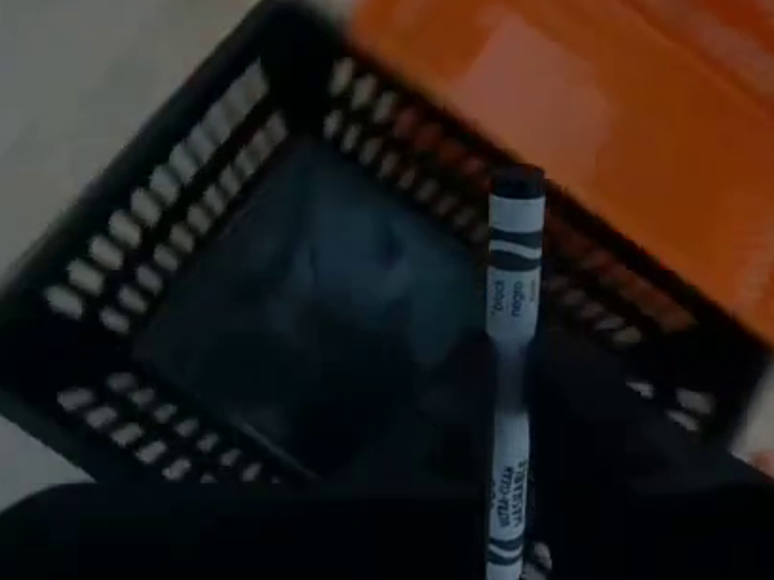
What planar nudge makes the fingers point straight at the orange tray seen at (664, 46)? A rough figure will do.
7 centimeters right and 5 centimeters up

